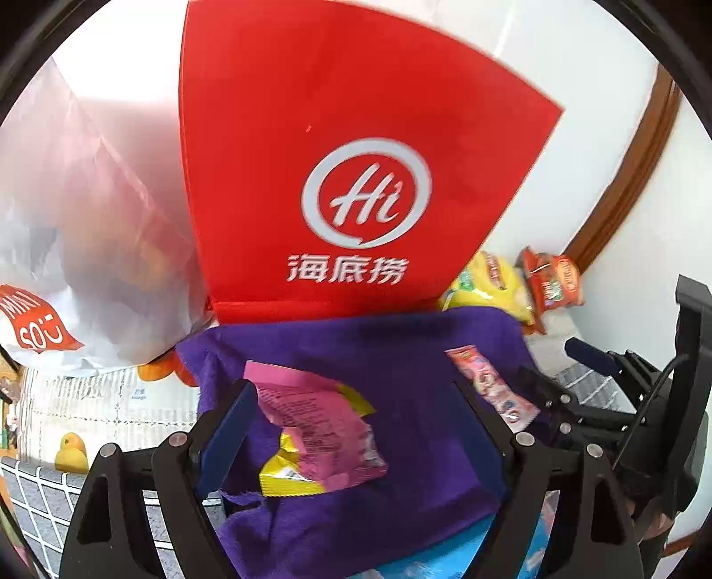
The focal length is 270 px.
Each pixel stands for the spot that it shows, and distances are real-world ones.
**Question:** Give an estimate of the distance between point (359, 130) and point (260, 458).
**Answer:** 233 millimetres.

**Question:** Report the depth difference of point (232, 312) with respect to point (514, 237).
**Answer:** -184 millimetres.

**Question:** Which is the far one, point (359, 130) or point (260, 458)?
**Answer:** Point (260, 458).

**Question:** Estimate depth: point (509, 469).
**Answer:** 58 millimetres.

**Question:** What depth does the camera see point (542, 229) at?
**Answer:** 410 millimetres.

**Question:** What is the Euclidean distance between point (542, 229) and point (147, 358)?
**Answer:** 621 millimetres.

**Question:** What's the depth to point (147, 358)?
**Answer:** 199 millimetres.

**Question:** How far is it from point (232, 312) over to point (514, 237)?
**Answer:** 450 millimetres.

